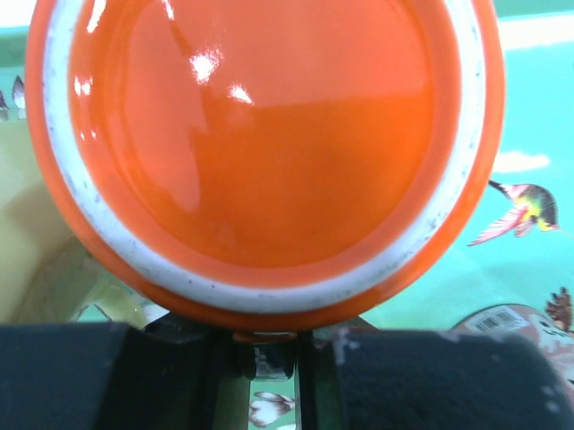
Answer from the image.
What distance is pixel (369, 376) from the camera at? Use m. ~0.031 m.
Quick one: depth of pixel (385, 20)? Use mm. ~70 mm.
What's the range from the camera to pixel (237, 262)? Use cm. ~7.3 cm.
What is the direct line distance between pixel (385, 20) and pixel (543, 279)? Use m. ~0.215 m.
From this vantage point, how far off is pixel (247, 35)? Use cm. ~7.1 cm.
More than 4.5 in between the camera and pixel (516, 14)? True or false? True.
